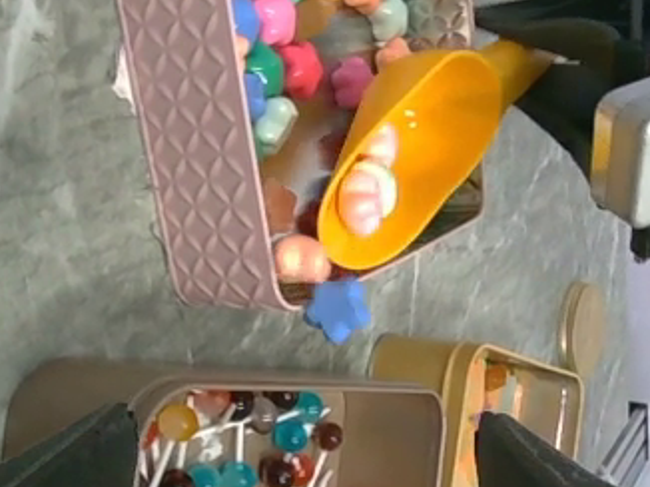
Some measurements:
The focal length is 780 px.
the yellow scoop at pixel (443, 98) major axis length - 10 centimeters
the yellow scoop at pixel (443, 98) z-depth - 32 centimeters
